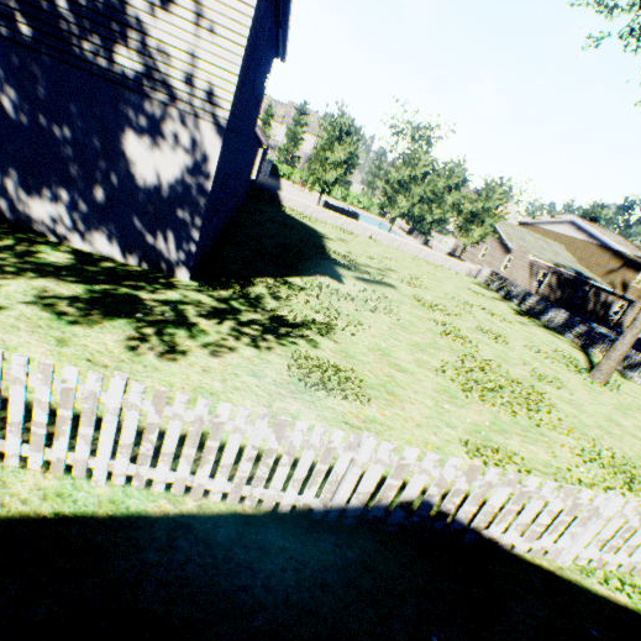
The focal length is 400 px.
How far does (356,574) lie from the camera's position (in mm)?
4019

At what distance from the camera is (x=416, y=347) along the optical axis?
11518mm

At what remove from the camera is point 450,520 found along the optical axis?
5280 millimetres

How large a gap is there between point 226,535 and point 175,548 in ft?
1.69

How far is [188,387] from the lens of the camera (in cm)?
595

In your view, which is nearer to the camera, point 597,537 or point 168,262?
point 597,537

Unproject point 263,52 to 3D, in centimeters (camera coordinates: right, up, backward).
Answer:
(-162, 763, -1177)

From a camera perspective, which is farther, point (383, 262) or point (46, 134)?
point (383, 262)

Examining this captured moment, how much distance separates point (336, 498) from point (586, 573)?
12.8ft

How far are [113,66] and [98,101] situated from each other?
73 cm

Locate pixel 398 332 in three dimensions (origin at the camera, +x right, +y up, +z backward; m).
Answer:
(2.41, -0.41, -12.17)

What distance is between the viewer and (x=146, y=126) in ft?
27.8

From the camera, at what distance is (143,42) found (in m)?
7.95

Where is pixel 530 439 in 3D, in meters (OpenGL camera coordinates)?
(4.69, -2.66, -8.60)

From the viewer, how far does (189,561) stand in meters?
3.53

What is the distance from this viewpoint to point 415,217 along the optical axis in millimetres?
47747

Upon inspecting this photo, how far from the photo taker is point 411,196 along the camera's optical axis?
31.7 m

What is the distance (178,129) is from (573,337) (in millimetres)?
22910

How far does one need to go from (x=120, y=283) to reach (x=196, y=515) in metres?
5.89

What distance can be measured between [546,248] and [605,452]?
4006 centimetres

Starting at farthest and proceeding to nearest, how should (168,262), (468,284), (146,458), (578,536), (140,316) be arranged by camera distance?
(468,284) → (168,262) → (140,316) → (578,536) → (146,458)

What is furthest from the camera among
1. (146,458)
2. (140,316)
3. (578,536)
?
(140,316)

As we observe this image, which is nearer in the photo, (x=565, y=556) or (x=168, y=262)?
(x=565, y=556)
